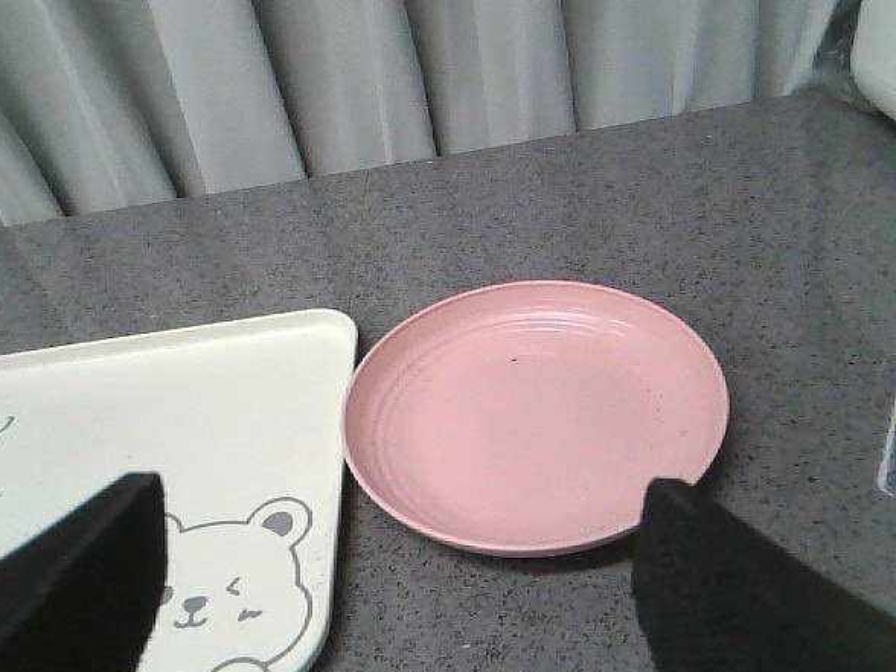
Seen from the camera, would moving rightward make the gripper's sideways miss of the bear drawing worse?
Yes.
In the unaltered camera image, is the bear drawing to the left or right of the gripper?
Left.
